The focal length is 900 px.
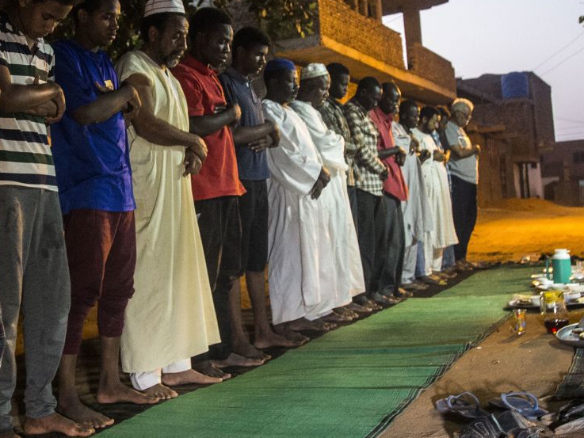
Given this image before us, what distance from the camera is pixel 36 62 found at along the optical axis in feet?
11.6

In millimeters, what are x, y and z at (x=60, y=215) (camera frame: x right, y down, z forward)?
(-935, -11, 3576)

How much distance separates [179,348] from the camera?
4.50 m

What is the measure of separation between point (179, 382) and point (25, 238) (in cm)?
153

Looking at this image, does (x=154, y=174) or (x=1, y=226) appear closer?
(x=1, y=226)

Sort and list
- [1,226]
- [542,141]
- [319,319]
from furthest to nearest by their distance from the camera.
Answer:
[542,141]
[319,319]
[1,226]

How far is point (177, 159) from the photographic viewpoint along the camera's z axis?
4579 mm

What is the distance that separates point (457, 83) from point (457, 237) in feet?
83.4

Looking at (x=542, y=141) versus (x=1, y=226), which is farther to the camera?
(x=542, y=141)

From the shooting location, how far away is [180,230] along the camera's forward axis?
456 cm

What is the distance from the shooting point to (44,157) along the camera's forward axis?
3.51 metres

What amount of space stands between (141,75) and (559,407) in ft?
7.44

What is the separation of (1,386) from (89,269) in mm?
694

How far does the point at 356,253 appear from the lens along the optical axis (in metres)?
7.02

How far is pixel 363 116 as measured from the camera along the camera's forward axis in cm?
797

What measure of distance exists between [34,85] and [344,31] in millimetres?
16306

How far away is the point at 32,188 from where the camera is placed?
11.3 feet

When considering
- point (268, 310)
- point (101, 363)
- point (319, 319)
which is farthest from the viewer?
point (268, 310)

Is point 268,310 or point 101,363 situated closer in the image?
point 101,363

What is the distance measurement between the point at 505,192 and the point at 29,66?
35153mm

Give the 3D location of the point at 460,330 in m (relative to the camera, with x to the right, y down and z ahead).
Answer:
(1.07, 0.71, 5.95)

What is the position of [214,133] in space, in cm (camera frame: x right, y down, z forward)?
(-44, -48, 501)

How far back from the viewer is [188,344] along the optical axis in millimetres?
4563
